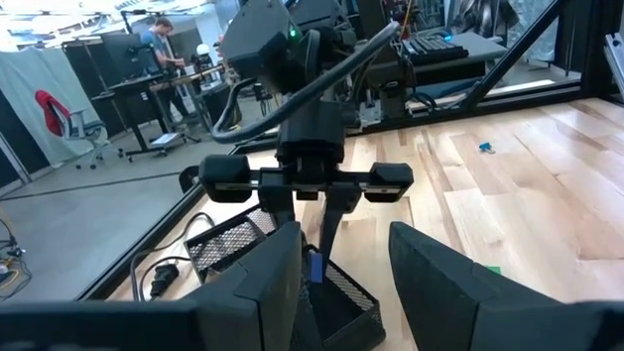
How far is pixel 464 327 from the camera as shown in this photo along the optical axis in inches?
2.39

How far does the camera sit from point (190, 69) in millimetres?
3762

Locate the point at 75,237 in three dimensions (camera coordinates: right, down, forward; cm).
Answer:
(-181.5, 47.7, 246.4)

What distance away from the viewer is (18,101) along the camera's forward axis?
140.36 inches

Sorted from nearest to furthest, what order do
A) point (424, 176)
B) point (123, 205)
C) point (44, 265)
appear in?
1. point (424, 176)
2. point (44, 265)
3. point (123, 205)

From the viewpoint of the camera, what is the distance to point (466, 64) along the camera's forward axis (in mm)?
805

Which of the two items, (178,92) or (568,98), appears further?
(178,92)

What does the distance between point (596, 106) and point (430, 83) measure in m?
0.387

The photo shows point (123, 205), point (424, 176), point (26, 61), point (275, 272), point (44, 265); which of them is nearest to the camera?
point (275, 272)

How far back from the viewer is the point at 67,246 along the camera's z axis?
236.4 centimetres

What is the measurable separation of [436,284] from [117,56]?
415.7cm

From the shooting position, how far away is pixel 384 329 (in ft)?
0.812

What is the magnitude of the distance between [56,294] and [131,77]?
99.58 inches

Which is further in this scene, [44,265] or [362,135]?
[44,265]

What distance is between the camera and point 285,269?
0.077m

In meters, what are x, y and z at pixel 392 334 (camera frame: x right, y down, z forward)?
(0.062, 0.123, 0.244)

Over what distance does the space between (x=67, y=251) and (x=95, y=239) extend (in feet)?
0.600

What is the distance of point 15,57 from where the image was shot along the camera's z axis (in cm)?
348.0

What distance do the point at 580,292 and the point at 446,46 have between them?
2.520 feet

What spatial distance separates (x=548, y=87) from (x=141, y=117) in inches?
157.38

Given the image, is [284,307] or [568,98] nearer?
[284,307]

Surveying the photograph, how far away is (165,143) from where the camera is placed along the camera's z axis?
3.787 meters

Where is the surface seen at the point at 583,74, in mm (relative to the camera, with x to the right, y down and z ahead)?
(471, -175, 546)
